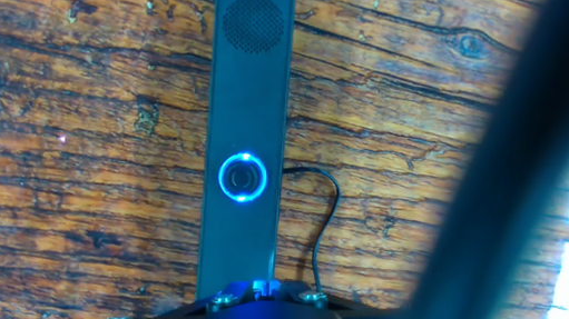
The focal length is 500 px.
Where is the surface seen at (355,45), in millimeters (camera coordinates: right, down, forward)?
(60, -97, 429)

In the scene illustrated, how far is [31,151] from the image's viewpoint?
411mm

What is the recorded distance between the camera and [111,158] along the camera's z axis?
417 millimetres

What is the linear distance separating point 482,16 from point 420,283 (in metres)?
0.238

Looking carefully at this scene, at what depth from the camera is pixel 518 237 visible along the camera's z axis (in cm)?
45.4

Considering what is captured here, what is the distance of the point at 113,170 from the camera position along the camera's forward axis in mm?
418

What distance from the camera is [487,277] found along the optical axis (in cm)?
45.4

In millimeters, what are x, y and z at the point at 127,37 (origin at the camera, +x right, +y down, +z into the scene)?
(-129, -100, 411)

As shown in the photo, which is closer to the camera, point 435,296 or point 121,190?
point 121,190

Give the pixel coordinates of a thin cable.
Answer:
(329,217)

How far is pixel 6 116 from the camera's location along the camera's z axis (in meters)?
0.407

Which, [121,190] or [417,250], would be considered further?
[417,250]

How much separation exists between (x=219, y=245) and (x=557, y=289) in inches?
12.15

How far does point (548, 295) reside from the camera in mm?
460

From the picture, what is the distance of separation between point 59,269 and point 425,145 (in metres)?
0.331

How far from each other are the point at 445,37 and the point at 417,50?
1.07 inches

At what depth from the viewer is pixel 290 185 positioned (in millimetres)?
434
